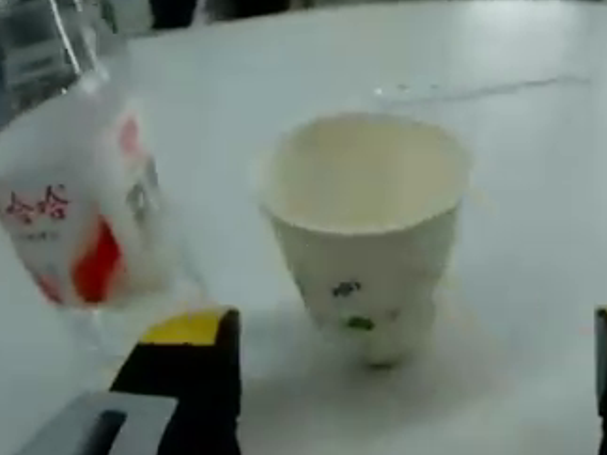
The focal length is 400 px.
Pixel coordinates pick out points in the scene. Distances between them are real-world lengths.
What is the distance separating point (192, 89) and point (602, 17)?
888 mm

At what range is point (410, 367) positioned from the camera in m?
0.147

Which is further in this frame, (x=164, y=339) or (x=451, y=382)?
(x=451, y=382)

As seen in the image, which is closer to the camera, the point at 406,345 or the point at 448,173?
the point at 448,173

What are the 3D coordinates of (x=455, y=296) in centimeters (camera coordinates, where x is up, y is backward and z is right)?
(-3.3, -16.9, 6.6)

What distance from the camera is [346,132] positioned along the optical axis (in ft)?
0.471

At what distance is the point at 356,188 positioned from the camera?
0.467 feet

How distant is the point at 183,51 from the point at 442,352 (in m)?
0.660

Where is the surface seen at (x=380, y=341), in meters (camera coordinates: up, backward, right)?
(-0.041, -0.137, 0.025)

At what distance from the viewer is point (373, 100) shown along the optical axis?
35.3 centimetres

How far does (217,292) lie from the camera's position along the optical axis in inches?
7.75

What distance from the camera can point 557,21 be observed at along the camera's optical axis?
0.587m

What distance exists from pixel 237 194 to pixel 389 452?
0.185m

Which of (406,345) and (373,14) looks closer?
(406,345)

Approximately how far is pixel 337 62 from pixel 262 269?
343mm

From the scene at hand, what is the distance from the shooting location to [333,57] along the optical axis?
0.484 metres

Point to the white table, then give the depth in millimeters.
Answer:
(549,155), 241 millimeters

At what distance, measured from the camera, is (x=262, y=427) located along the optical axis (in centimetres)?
13.8
